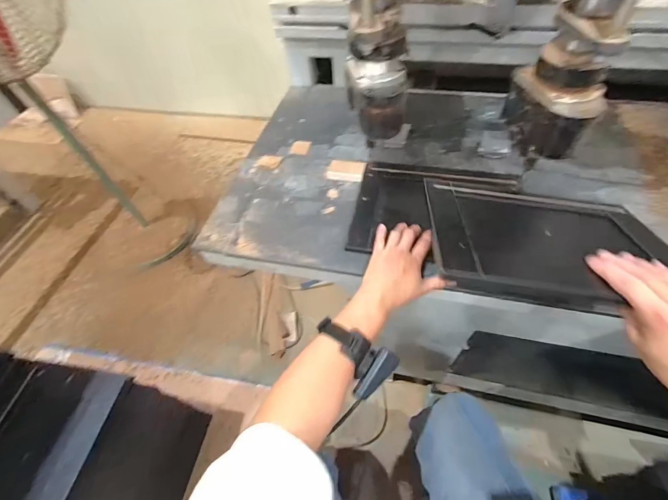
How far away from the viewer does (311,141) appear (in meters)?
0.73

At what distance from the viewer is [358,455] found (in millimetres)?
992

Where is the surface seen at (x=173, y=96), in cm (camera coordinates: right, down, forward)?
(-99.3, -95.6, 207.1)

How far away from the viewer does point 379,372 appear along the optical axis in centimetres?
43.6

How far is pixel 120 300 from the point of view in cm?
141.3

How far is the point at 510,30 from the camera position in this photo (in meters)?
0.64

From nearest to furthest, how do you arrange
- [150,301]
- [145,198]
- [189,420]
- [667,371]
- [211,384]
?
[667,371]
[189,420]
[211,384]
[150,301]
[145,198]

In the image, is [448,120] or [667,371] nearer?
[667,371]

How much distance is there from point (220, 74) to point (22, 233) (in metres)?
1.33

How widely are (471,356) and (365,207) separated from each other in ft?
2.35

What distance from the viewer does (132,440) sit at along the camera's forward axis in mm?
694

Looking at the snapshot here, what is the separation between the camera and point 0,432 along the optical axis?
0.62 m

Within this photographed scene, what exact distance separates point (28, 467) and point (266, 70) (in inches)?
78.22

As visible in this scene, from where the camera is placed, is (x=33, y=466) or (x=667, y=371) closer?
(x=667, y=371)

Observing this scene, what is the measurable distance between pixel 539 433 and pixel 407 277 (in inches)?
34.70

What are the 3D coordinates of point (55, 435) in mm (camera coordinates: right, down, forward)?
(-493, 329, 620)

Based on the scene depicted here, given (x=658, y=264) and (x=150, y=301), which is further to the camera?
(x=150, y=301)

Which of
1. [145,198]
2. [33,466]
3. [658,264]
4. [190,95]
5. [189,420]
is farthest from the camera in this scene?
[190,95]

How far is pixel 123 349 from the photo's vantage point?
1.32 m

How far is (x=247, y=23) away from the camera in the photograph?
180.6 cm

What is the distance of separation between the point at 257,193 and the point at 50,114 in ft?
3.19

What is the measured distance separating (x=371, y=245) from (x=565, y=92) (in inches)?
13.08

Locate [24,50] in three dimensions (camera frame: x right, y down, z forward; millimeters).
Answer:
(-877, -569, 952)
